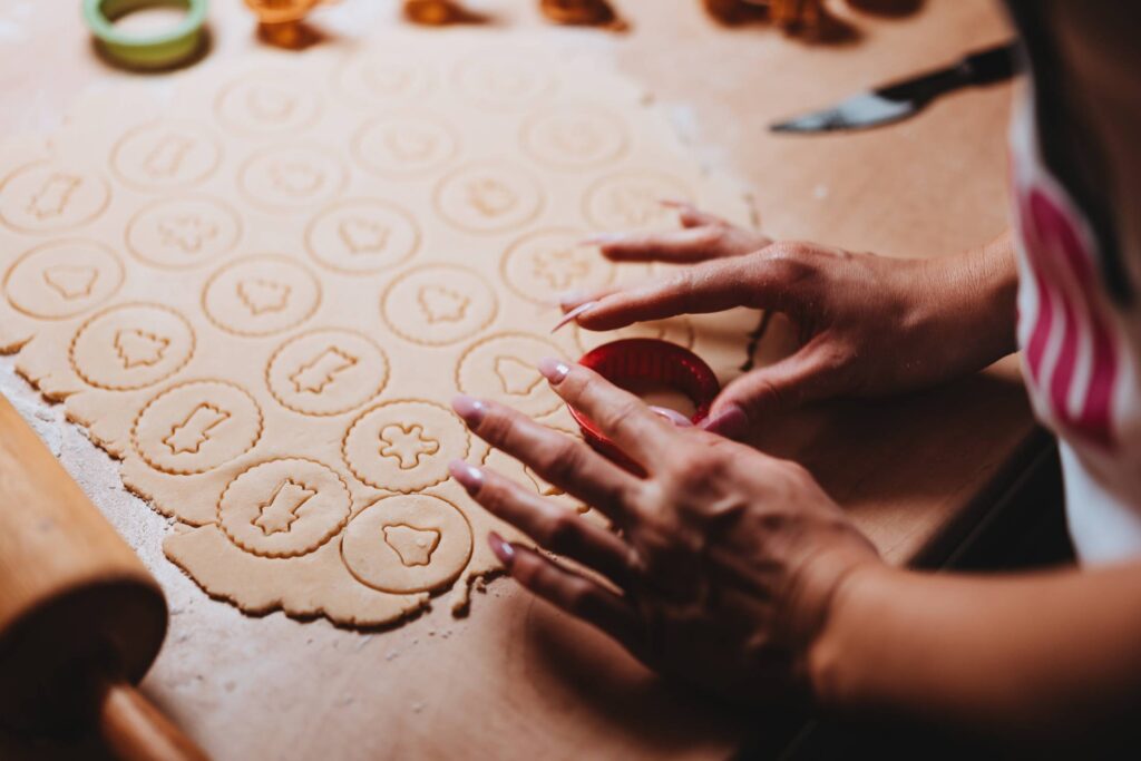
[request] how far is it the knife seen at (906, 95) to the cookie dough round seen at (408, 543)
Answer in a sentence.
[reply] I get 38.8 cm.
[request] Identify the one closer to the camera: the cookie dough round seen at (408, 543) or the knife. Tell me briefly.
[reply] The cookie dough round, it seems.
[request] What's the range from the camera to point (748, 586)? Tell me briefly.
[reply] 49.3 cm, roughly.
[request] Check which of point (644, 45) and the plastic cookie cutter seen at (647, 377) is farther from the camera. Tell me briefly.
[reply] Farther: point (644, 45)
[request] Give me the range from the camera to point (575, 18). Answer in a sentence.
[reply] Its depth is about 81.1 cm.
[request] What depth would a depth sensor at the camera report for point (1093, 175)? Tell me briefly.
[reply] Maybe 44.0 cm.
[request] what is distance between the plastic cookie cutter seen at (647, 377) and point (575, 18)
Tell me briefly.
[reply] Roughly 28.6 cm.
